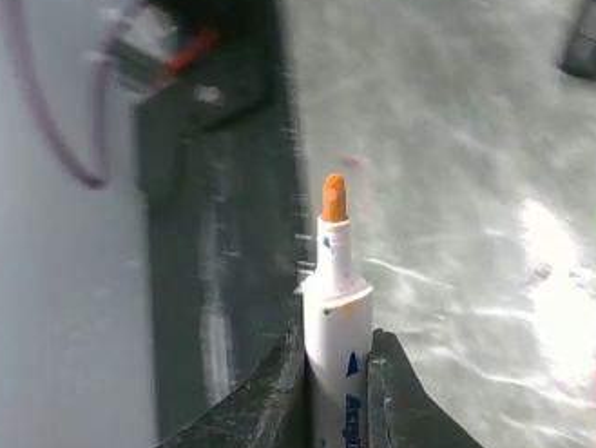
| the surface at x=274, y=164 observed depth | 41.0 cm |
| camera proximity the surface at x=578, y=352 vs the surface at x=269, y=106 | The surface at x=578, y=352 |
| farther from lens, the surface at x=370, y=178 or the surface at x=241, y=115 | The surface at x=241, y=115 |
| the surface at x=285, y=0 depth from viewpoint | 44.3 cm |
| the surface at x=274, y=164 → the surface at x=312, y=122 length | 3.2 cm |
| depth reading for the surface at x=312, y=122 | 40.3 cm |
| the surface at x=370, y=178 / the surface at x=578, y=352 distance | 13.9 cm |
